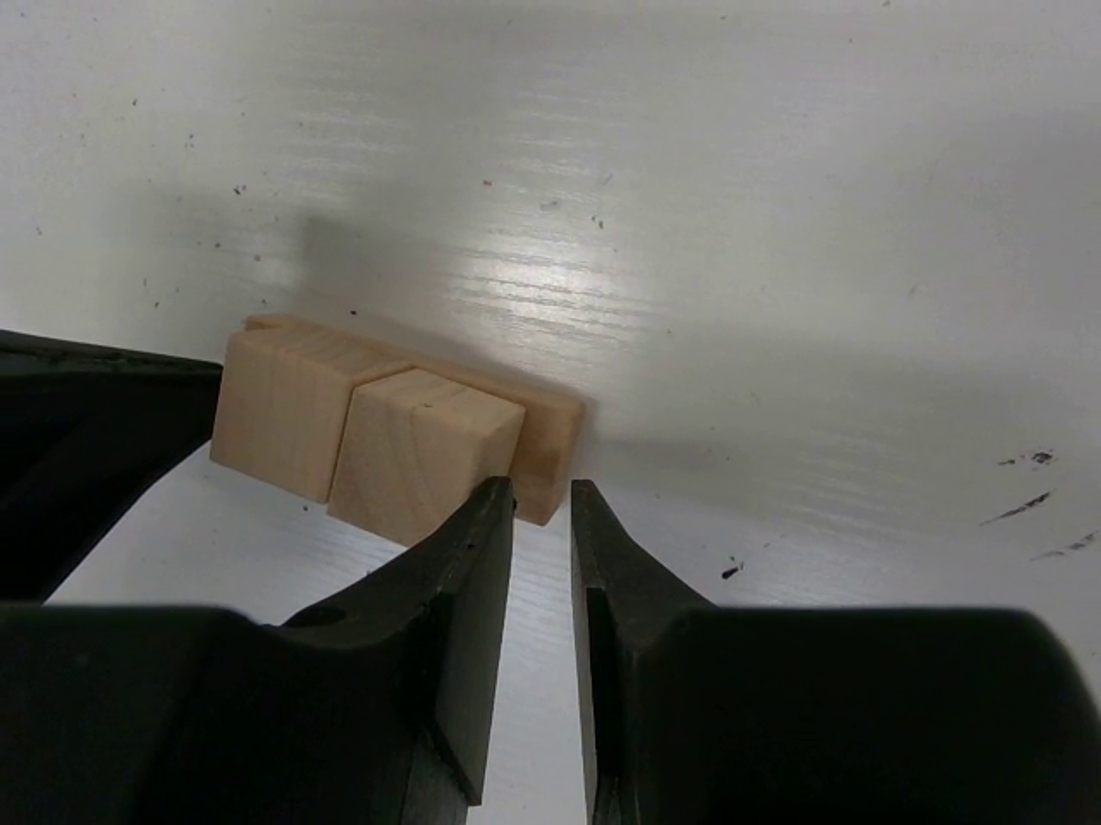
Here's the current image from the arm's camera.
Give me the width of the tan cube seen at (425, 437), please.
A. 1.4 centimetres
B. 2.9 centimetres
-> B.
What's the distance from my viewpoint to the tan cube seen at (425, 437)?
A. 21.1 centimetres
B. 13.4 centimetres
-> B.
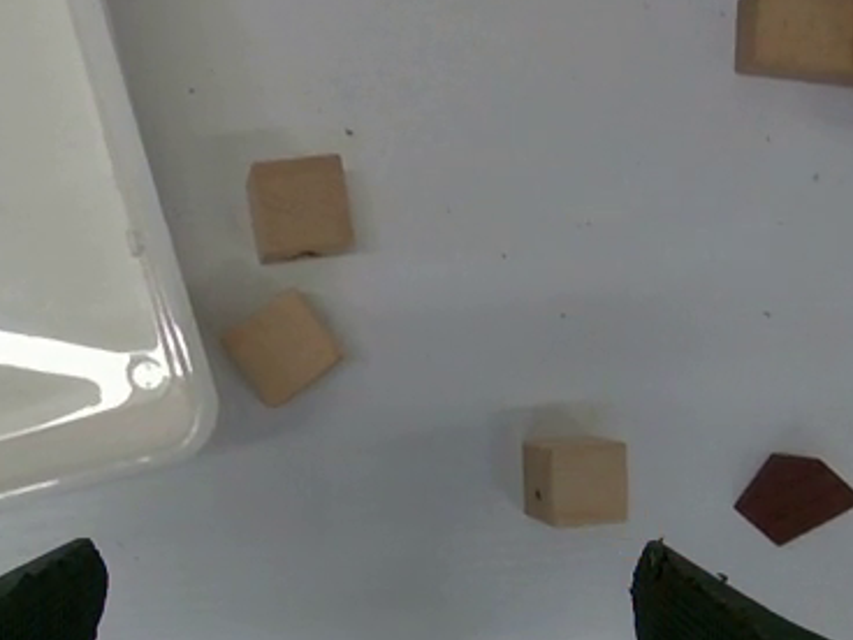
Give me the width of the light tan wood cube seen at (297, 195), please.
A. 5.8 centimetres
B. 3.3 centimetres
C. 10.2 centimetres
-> B.
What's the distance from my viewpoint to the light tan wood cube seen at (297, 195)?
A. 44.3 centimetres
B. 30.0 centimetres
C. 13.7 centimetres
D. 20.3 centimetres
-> B.
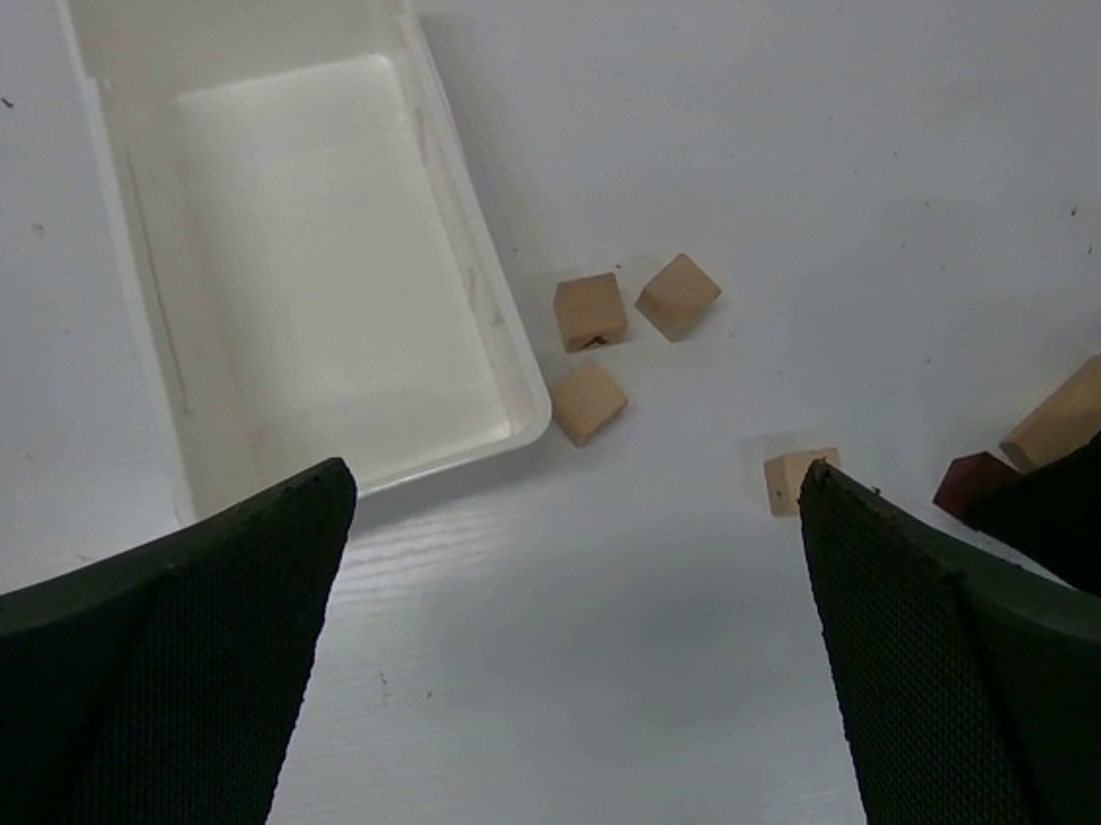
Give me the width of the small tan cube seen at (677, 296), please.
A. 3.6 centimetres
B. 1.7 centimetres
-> A.
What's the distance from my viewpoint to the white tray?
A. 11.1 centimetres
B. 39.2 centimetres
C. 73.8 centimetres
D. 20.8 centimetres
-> B.
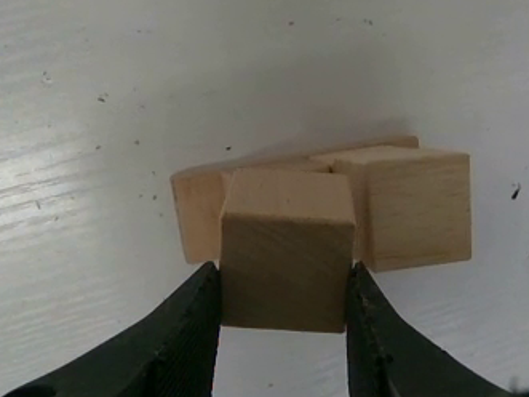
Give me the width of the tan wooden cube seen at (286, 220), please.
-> 2.9 centimetres
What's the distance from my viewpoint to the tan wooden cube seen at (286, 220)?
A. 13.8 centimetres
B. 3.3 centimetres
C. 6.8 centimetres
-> A.
